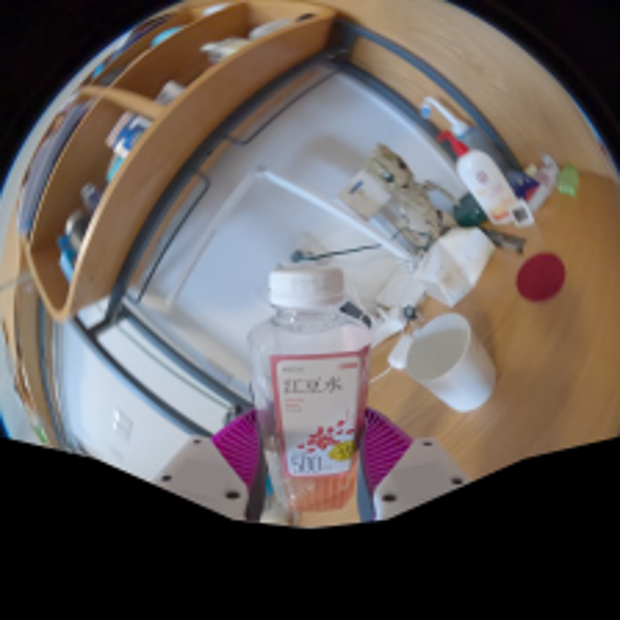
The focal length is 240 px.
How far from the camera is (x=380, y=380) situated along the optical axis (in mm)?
373

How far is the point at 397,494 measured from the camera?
0.061m

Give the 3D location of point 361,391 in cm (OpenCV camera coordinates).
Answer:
(2.3, 3.8, 10.5)

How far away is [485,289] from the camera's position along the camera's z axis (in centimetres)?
28.5

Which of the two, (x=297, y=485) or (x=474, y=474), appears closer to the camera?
(x=297, y=485)

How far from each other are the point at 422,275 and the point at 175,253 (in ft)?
1.695

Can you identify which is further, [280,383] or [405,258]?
[405,258]

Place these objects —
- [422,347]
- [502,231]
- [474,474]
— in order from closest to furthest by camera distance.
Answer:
[474,474], [422,347], [502,231]

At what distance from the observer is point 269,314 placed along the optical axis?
0.541 m

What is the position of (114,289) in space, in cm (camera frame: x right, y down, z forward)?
(-41.2, -4.2, 38.1)

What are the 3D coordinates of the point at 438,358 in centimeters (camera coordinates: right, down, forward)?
(13.1, 5.1, 22.0)

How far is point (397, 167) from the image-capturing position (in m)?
0.329

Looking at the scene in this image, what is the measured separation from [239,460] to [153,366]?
62.4 centimetres

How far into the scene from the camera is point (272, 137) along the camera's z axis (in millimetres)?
440

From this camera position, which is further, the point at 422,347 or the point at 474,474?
the point at 422,347

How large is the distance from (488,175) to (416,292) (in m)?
0.255

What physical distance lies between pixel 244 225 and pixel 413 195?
34.5 centimetres

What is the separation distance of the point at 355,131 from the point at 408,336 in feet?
1.538

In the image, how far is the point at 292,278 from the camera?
0.339 ft

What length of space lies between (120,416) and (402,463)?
0.992m

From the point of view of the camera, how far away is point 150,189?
303mm

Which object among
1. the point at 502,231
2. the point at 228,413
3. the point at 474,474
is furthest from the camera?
the point at 228,413

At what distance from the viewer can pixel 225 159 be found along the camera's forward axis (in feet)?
1.456
